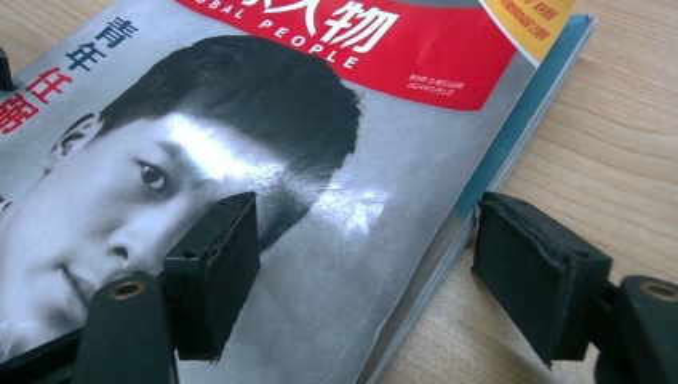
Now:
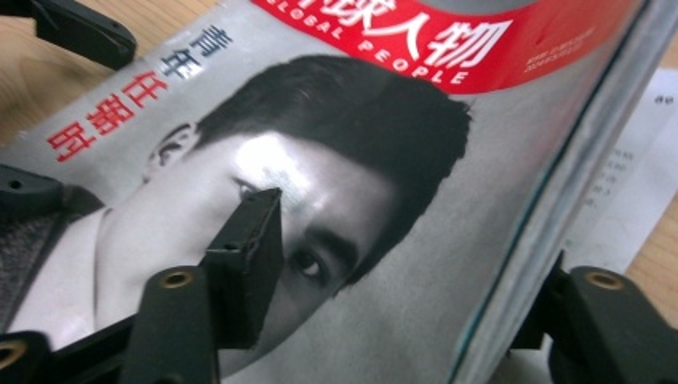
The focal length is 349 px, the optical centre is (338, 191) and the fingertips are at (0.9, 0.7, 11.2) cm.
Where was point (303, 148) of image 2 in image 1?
[204, 126]
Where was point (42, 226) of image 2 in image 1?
out of view
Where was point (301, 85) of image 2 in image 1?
[202, 66]
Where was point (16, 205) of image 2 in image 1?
out of view
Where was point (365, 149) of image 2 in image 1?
[262, 125]
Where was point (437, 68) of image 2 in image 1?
[331, 46]
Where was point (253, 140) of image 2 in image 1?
[155, 122]
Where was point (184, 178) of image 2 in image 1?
[86, 165]
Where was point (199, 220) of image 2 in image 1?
[101, 203]
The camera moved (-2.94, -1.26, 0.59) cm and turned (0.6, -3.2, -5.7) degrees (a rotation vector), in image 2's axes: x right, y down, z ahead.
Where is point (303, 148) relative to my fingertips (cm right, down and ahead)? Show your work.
Match in image 1: (204, 126)
Lens distortion: small
Corrected for the turn = (204, 126) rotated by (-0.6, 3.2, 5.7) degrees = (233, 119)
Disparity in x = 233 - 303 = -70 px
Pixels from centre = 233 - 338 = -105 px
Depth = (focal length * move right - pixels from centre * move ahead) / disparity = (349 * (-2.94) - (-105) * 0.59) / (-70) = (-1026.06 - (-61.95)) / (-70) = -964.11 / (-70) = 13.8 cm
Right of the camera = (x - centre x) * depth / focal length = (303 - 338) * 13.8 / 349 = -1.4 cm
Down from the camera = (y - centre y) * depth / focal length = (148 - 191) * 13.8 / 349 = -1.7 cm
Offset = (right, down, depth) - fingertips = (-1.4, -1.7, 13.8) - (0.9, 0.7, 11.2) = (-2.3, -2.4, 2.6) cm
Would the fingertips close on that exact spot? no
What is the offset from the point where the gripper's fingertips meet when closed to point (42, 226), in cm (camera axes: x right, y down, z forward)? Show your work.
Match in image 1: out of view, so can't triangulate
Depth ~ 13.1 cm
Right of the camera = (x - centre x) * depth / focal length = (42 - 338) * 13.1 / 349 = -11.1 cm
Down from the camera = (y - centre y) * depth / focal length = (226 - 191) * 13.1 / 349 = 1.3 cm
Offset = (right, down, depth) - fingertips = (-11.1, 1.3, 13.1) - (0.9, 0.7, 11.2) = (-12.0, 0.6, 1.9) cm
Would the fingertips close on that exact spot? no
